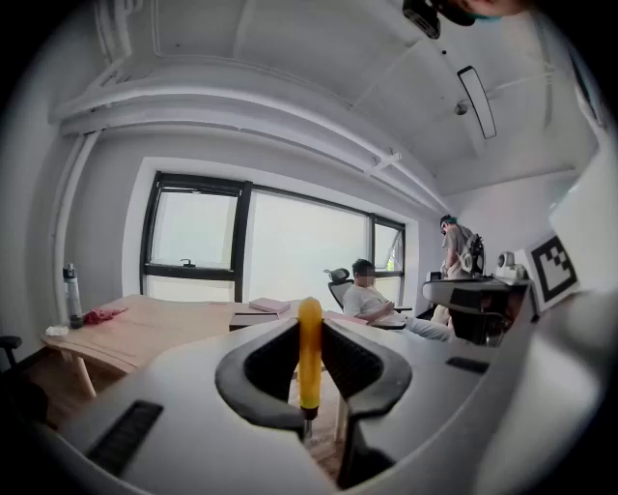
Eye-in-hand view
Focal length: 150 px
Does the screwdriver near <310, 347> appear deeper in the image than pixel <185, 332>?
No.
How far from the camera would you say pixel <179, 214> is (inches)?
42.8 in.
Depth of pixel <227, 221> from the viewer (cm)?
129.0 cm.
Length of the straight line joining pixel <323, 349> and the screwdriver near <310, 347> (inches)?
0.4 in.
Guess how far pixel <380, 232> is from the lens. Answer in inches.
91.3 in.
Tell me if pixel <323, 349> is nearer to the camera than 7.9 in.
Yes.
